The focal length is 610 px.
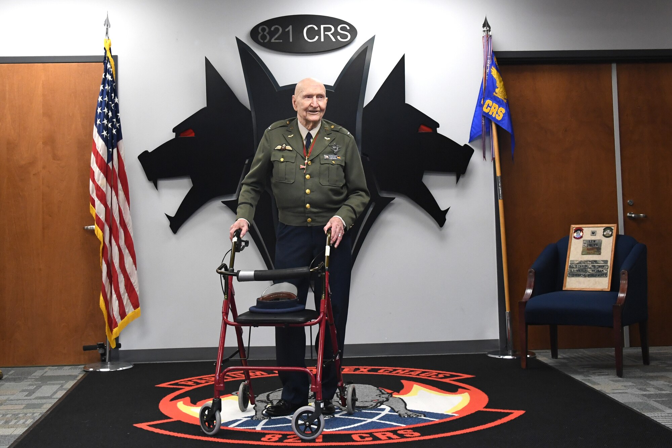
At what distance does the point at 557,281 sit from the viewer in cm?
402

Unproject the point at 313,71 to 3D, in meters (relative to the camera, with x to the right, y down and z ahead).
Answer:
(-0.15, -1.06, 4.21)

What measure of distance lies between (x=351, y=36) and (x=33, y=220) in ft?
8.21

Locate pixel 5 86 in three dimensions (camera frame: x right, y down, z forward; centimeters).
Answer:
(-223, -93, 409)

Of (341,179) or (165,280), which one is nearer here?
(341,179)

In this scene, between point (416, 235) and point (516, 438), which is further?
point (416, 235)

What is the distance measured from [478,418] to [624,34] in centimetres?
318

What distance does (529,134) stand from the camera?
4348 mm

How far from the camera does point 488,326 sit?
4.23m

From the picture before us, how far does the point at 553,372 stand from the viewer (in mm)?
3500

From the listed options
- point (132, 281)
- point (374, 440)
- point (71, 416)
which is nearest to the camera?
point (374, 440)

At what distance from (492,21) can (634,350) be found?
2.51 metres

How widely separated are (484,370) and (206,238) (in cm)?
200

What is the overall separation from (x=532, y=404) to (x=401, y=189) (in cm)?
181

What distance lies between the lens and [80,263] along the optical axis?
161 inches

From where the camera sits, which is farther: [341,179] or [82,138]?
[82,138]

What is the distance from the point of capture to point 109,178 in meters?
3.94

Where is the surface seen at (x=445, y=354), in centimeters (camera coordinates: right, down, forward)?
(75, 90, 418)

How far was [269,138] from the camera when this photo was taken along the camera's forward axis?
2.81 m

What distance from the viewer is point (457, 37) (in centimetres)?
428

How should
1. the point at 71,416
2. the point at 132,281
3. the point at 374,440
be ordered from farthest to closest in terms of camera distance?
the point at 132,281
the point at 71,416
the point at 374,440

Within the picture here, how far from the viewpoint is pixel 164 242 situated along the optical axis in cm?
413

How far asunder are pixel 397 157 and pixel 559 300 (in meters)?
1.42
